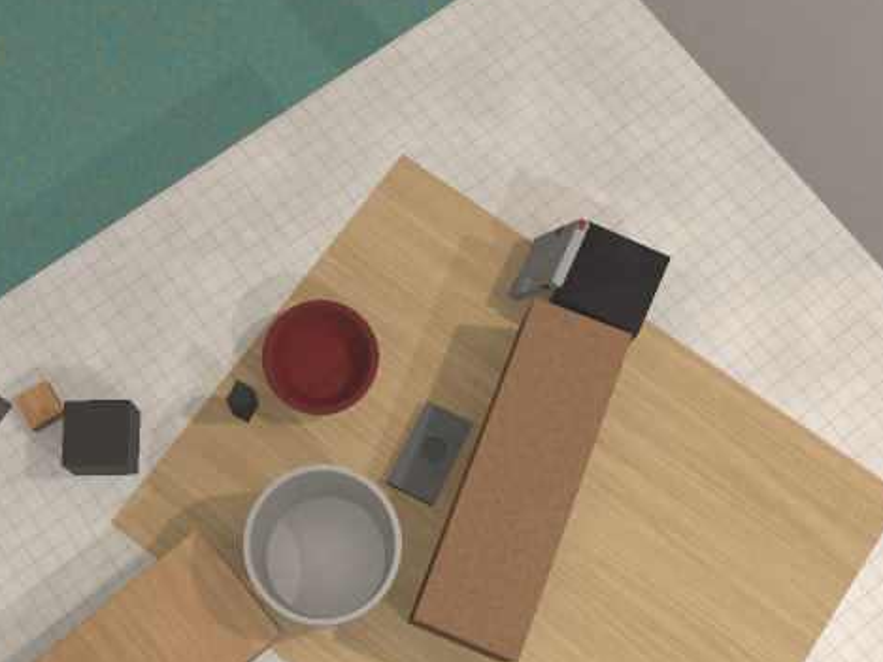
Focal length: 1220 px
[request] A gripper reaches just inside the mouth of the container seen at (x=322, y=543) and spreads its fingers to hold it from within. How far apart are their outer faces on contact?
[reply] 10 centimetres
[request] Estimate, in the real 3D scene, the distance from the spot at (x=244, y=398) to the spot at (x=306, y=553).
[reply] 13 centimetres
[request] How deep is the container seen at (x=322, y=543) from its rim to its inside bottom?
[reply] 11 centimetres
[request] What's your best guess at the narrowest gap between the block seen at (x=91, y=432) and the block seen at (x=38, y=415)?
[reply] 1 centimetre
